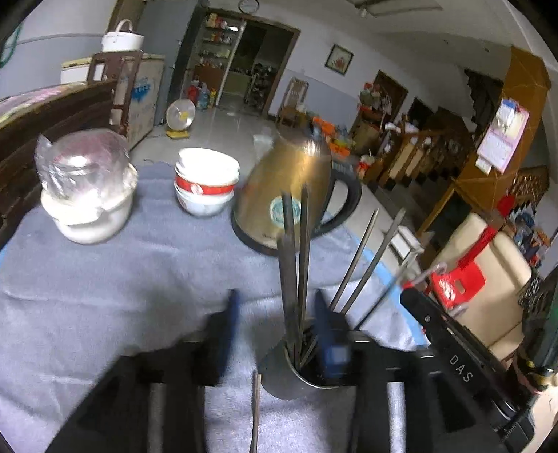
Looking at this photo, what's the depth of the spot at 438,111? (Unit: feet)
Approx. 13.0 feet
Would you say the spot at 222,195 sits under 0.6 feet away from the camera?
No
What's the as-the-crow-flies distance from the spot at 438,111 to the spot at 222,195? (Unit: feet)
Approx. 20.2 feet
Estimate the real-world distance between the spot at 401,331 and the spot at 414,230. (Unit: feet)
Approx. 7.2 feet
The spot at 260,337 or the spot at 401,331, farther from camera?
The spot at 401,331
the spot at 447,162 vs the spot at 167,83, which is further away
The spot at 447,162
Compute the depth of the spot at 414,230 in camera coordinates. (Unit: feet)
Approx. 7.0 feet
